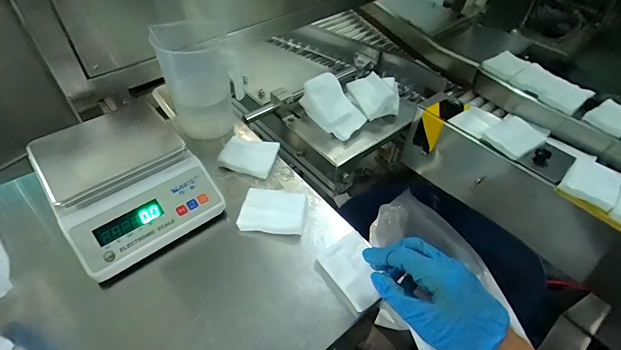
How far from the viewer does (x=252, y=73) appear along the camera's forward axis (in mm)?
803

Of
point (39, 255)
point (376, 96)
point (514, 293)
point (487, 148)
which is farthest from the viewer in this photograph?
point (514, 293)

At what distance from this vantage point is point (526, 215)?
24.03 inches

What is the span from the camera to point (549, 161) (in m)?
0.58

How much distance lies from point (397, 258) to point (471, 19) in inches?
32.56

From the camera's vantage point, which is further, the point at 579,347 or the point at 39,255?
the point at 579,347

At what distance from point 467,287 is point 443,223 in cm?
50.3

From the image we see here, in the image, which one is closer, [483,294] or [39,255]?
[483,294]

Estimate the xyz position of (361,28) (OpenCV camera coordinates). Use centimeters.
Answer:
(14.3, -40.8, 98.0)

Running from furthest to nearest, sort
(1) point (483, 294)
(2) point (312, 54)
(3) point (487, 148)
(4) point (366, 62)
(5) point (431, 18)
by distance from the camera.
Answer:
(5) point (431, 18) > (2) point (312, 54) > (4) point (366, 62) > (3) point (487, 148) > (1) point (483, 294)

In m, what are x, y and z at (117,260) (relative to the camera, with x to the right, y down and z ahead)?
(-0.240, 0.106, 0.438)

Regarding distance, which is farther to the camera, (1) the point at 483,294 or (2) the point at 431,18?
(2) the point at 431,18

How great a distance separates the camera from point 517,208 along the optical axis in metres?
0.62

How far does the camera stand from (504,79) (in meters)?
0.73

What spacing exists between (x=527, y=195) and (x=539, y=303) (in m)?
0.81

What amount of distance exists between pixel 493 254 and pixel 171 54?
115.3 cm

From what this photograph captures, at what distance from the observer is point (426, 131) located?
682 mm

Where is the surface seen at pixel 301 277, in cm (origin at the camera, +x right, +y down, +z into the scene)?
(-1.2, 13.7, 46.8)

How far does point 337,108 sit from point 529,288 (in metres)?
0.99

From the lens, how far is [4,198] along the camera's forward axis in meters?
0.52

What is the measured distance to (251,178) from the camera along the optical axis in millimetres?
568

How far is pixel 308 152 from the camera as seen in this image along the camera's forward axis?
2.254 ft

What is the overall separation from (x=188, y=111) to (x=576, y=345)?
1.37 metres
